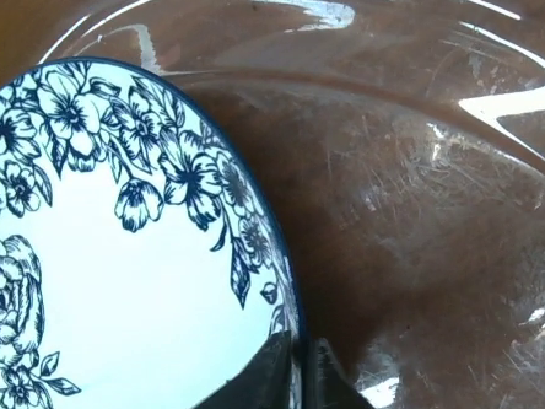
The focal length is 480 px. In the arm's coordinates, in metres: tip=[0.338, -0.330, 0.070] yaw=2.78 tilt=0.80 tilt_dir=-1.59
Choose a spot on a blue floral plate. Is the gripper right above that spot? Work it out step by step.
Blue floral plate: pixel (101, 215)
Where the gripper would land: (341, 319)
Gap right in the image ≈ -0.103 m
Gap up in the image ≈ 0.041 m
Image right, in the arm's axes = (cos(yaw), sin(yaw)) = (cos(2.78), sin(2.78)) = (-0.935, 0.354)
Image up, in the arm's axes = (-sin(yaw), cos(yaw)) = (-0.354, -0.935)
Move = gap right · image right + gap up · image up = -0.103 · (-0.935, 0.354) + 0.041 · (-0.354, -0.935) = (0.082, -0.075) m
Target = tip + move = (0.338, -0.330) + (0.082, -0.075) = (0.420, -0.405) m
Length of the move = √(0.082² + (-0.075)²) = 0.111 m
Lined up (within 0.02 m)? 0.111 ≥ 0.02, so no
